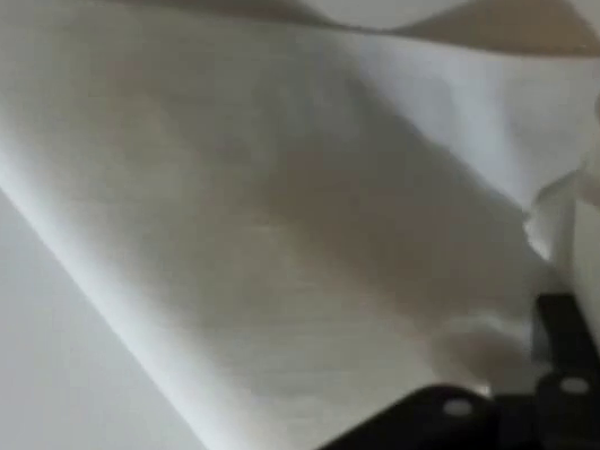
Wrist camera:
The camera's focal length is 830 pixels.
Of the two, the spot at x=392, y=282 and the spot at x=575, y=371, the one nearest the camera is the spot at x=575, y=371.
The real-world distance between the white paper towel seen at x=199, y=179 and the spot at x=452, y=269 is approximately 52 mm.
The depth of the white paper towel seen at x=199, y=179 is 158 mm.
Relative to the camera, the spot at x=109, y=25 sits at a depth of 149 mm.
